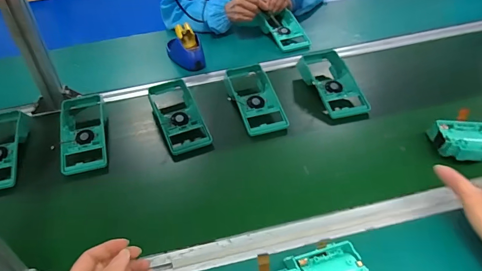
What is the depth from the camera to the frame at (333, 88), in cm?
70.7
